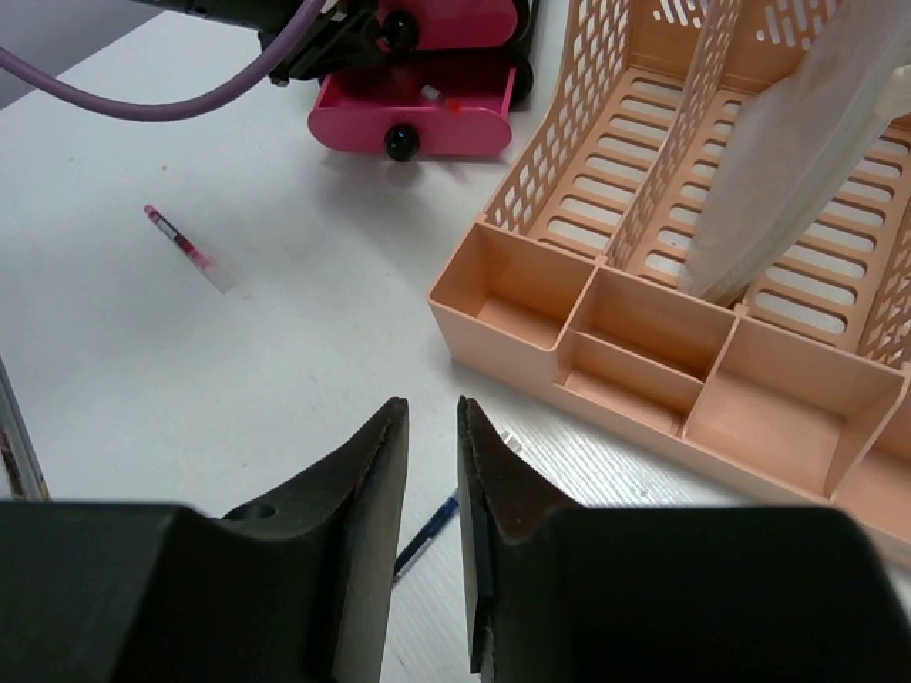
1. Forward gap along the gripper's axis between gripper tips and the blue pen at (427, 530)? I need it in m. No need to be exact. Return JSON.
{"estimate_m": 0.05}
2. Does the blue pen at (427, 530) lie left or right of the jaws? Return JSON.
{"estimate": "left"}
